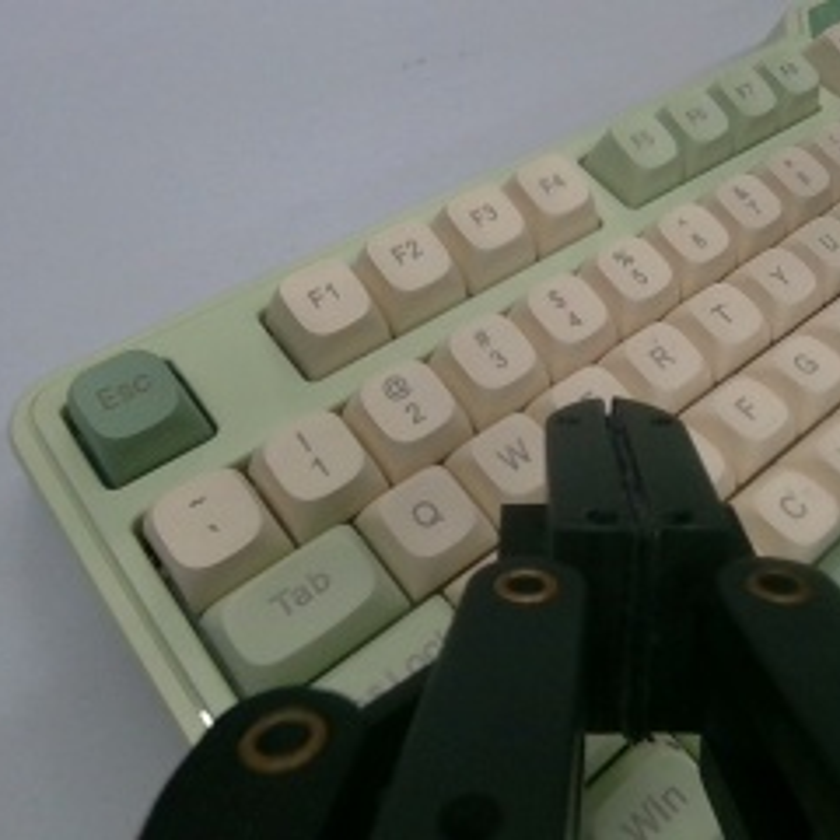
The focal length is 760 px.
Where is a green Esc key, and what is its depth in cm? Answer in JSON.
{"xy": [138, 421], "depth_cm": 12.3}
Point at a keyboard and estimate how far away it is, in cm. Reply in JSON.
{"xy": [715, 264], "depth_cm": 16.6}
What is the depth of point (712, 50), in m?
0.277
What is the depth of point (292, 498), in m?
0.122
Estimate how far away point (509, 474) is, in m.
0.132
